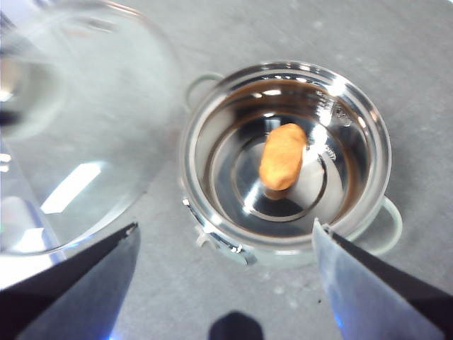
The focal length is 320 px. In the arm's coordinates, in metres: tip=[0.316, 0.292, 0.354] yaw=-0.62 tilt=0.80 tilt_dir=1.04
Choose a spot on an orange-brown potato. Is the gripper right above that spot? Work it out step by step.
Orange-brown potato: at (282, 156)
Spot straight below the gripper: (250, 287)
Gap right in the image ~ 0.044 m
Gap up in the image ~ 0.142 m
Image right, in the arm's axes = (cos(yaw), sin(yaw)) = (cos(-0.62), sin(-0.62)) = (0.814, -0.581)
Image up, in the arm's axes = (-sin(yaw), cos(yaw)) = (0.581, 0.814)
Move = gap right * image right + gap up * image up = 0.044 * (0.814, -0.581) + 0.142 * (0.581, 0.814) = (0.118, 0.090) m
Target = tip + move = (0.316, 0.292) + (0.118, 0.090) = (0.434, 0.382) m
Distance to move = sqrt(0.118**2 + 0.090**2) = 0.148 m
Lined up (within 0.02 m)? 0.148 >= 0.02, so no
